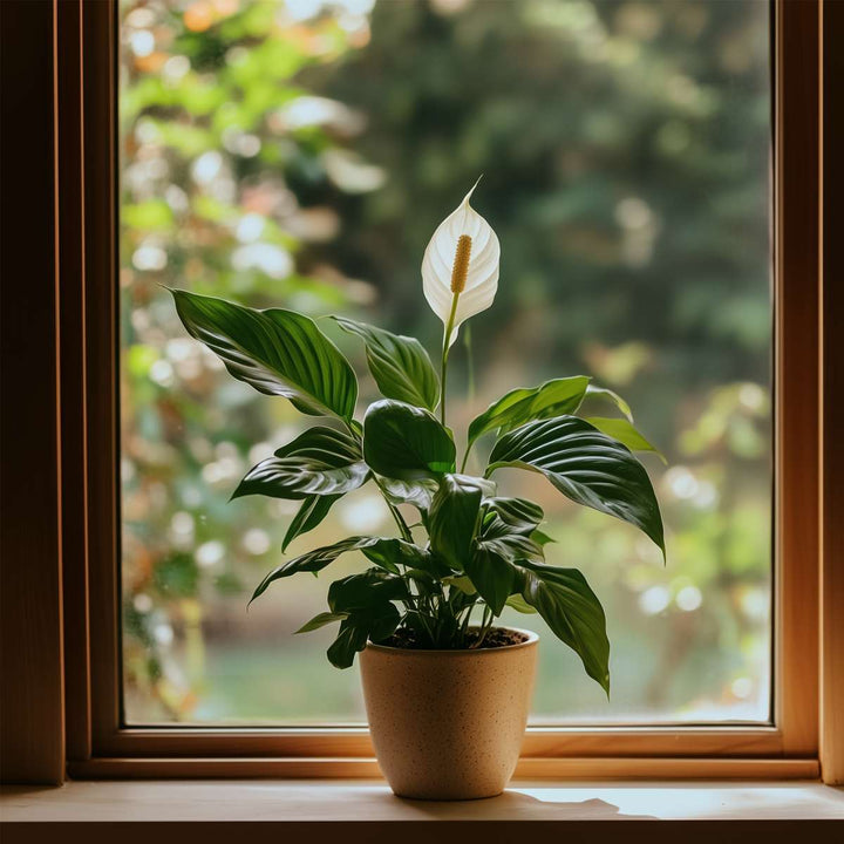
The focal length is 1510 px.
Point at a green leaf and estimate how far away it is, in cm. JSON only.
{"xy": [273, 353], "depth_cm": 119.5}
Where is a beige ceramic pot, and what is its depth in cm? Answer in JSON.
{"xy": [449, 715], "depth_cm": 120.6}
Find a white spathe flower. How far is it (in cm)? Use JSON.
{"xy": [461, 267], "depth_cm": 121.3}
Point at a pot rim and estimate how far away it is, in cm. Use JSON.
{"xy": [460, 651], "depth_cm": 120.8}
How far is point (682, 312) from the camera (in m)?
1.386
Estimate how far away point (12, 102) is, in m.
1.306
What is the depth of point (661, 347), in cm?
138.6
